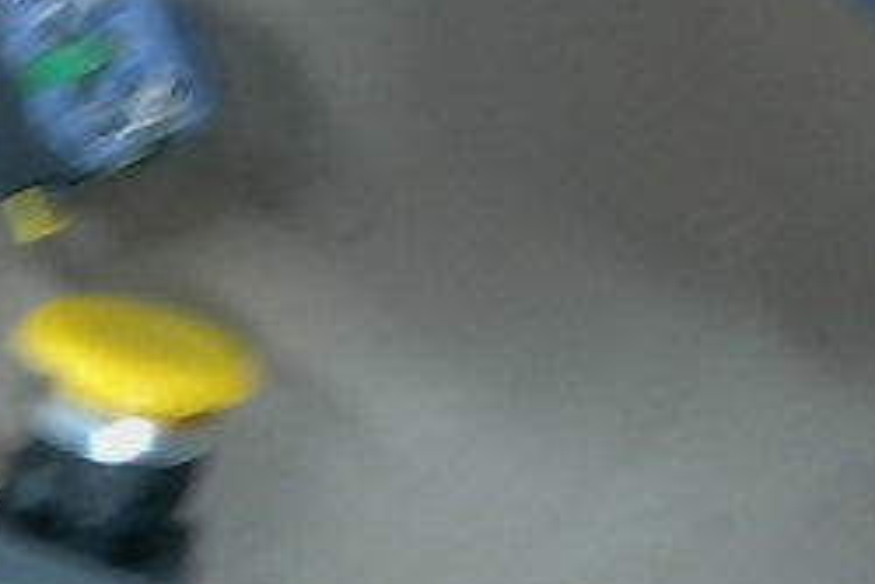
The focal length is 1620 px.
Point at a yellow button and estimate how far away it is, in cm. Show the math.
Location: (148, 361)
Opposite edges: (12, 338), (260, 379)
Size in the image = sqrt((260 - 12)^2 + (379 - 338)^2) = 251 px
Real size ≈ 4.4 cm
Depth = focal length * real size / size in the image = 1620 * 4.4 / 251 = 28.4 cm
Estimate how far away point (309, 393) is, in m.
0.29
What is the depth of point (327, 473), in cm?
29.4
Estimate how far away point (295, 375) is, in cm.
29.2
